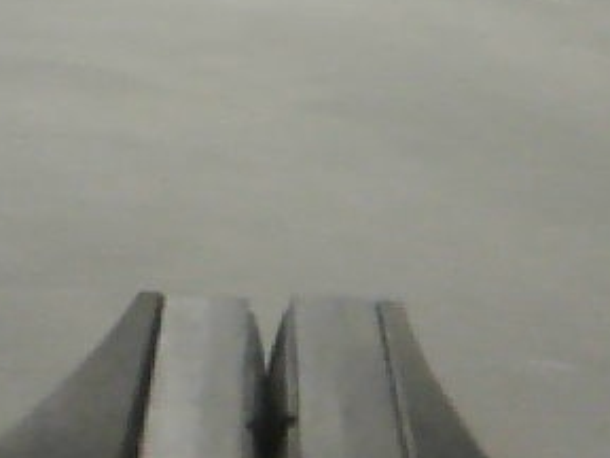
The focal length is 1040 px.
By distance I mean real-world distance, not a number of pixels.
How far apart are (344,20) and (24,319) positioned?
537mm

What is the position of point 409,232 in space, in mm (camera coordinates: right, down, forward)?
(51, 1, 516)

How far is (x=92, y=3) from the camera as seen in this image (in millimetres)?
802

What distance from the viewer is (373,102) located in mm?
682

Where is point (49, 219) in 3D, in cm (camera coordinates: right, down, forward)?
(-11.6, -0.4, 47.2)

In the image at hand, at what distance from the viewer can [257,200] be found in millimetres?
523

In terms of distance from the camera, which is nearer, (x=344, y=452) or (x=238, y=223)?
(x=344, y=452)

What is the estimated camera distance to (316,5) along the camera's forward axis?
90.4cm

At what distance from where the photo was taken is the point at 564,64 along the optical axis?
32.48 inches

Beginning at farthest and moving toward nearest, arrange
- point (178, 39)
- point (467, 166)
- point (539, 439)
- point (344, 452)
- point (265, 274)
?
1. point (178, 39)
2. point (467, 166)
3. point (265, 274)
4. point (539, 439)
5. point (344, 452)

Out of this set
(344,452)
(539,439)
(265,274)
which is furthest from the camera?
(265,274)

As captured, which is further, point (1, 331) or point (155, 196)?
point (155, 196)

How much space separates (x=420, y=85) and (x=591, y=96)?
128mm

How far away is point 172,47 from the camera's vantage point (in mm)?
725

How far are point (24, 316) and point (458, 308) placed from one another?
0.182 metres

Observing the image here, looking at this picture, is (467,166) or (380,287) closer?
(380,287)

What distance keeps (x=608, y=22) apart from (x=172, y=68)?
0.478 meters

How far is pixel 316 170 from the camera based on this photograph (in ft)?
1.870

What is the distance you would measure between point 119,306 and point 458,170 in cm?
25.3

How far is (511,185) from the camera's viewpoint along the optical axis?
0.590 meters

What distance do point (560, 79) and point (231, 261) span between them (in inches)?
16.19

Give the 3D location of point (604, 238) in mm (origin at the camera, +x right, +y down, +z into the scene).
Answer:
(150, 4, 541)

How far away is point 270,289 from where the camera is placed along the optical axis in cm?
44.8
